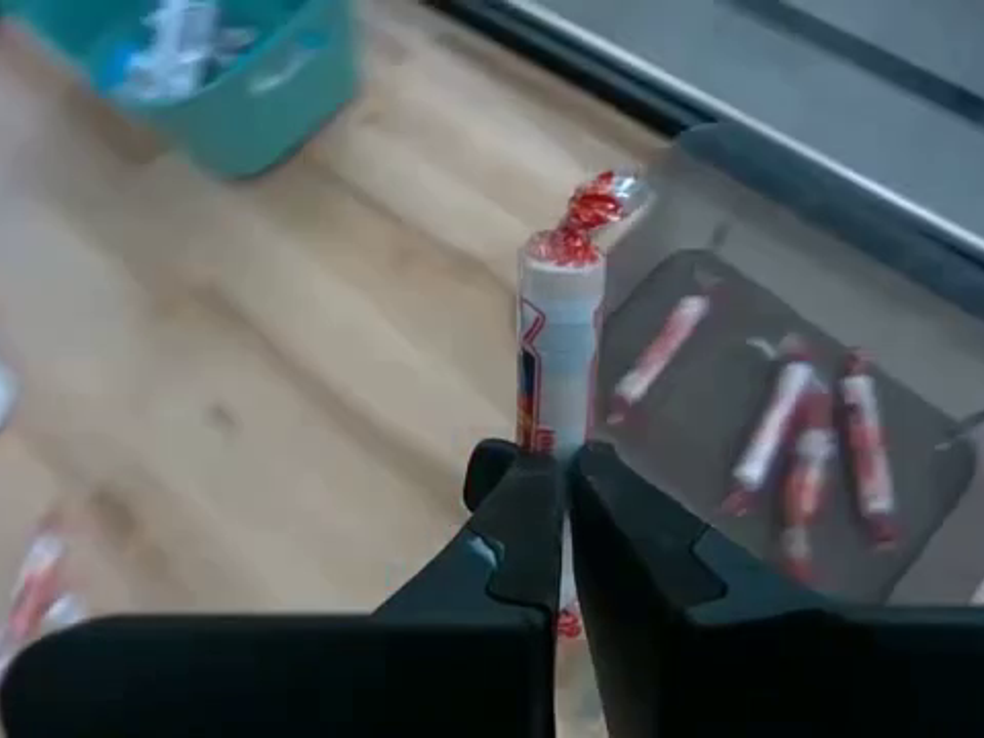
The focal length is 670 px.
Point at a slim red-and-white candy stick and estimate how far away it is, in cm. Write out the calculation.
Location: (874, 488)
Endpoints: (851, 353), (883, 544)
Apparent size = √((883 - 851)² + (544 - 353)²) = 194 px
Actual size ≈ 8.6 cm
Depth = focal length × actual size / apparent size = 670 × 8.6 / 194 = 29.7 cm
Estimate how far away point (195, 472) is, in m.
0.328
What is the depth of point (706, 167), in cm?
37.3
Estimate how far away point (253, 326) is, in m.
0.358
